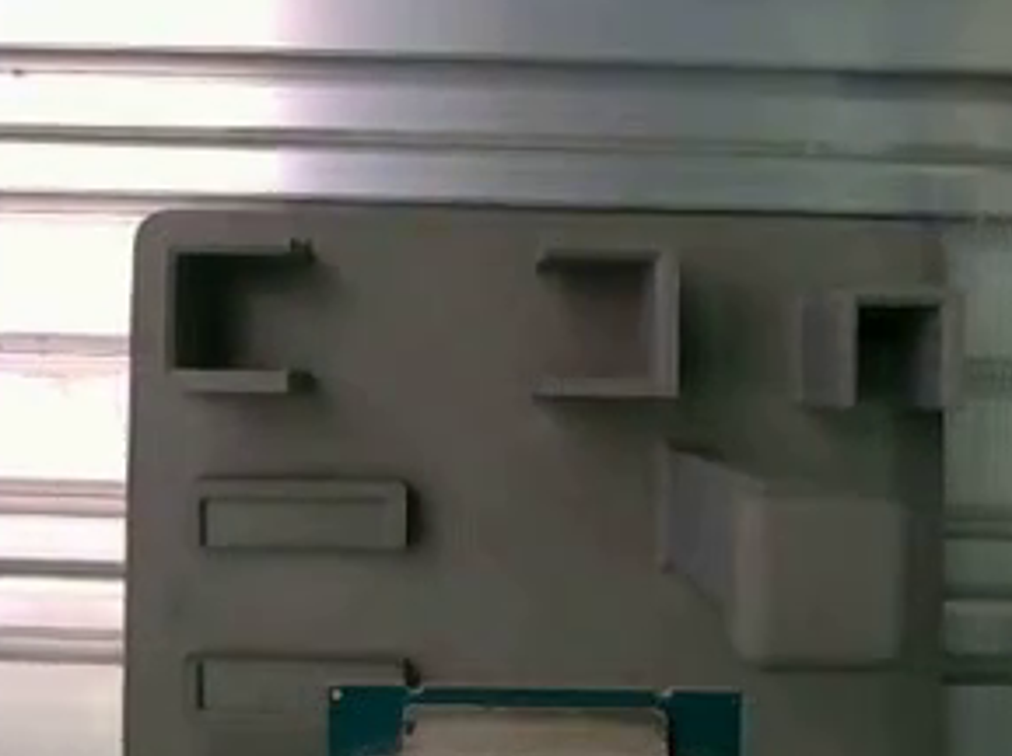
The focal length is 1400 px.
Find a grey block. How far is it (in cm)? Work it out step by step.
Location: (796, 565)
Edge pixels: (754, 664), (800, 480)
Span in the image = sqrt((800 - 754)**2 + (664 - 480)**2) = 190 px
Actual span ~ 3.2 cm
Depth = focal length * actual span / span in the image = 1400 * 3.2 / 190 = 23.6 cm
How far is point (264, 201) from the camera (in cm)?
38.3
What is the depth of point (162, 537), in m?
0.37
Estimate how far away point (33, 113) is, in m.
0.38
